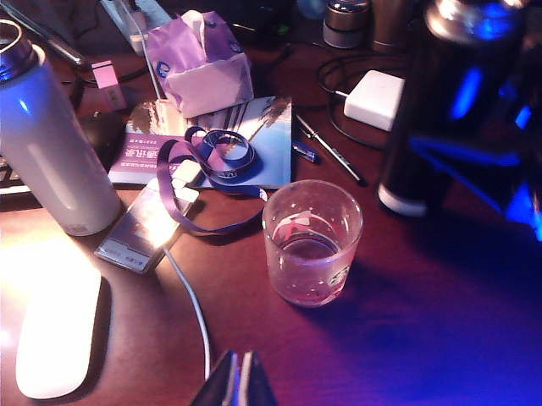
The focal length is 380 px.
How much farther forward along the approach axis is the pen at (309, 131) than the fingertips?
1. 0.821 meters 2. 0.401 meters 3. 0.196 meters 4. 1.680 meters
2
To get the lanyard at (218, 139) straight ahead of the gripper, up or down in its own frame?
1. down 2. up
1
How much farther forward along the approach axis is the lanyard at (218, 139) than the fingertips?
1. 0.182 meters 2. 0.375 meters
2
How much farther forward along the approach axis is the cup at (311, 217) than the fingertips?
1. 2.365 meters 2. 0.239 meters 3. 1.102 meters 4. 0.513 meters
2
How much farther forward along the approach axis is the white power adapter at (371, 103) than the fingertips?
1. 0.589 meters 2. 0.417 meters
2
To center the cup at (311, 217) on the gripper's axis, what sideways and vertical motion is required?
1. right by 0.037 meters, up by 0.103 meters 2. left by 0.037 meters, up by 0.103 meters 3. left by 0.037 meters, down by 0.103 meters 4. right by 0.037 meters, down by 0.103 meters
4
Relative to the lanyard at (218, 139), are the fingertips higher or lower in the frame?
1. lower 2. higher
1
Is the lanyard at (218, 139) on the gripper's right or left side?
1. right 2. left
2
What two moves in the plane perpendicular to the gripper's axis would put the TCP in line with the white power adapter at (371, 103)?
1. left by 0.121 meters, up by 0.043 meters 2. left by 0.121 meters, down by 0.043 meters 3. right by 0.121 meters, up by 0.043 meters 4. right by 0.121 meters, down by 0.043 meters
4
